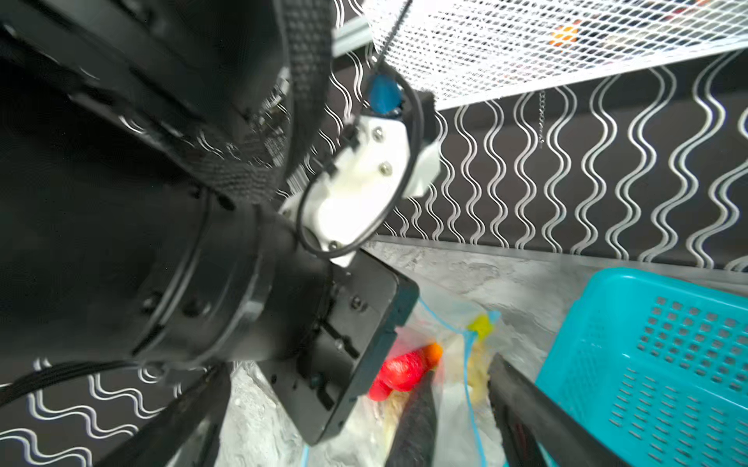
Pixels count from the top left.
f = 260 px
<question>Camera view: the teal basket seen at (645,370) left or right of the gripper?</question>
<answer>right</answer>
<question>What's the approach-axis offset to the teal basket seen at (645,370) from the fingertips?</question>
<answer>129mm</answer>
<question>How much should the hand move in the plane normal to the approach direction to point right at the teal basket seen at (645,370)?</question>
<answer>right by 323mm and down by 181mm</answer>
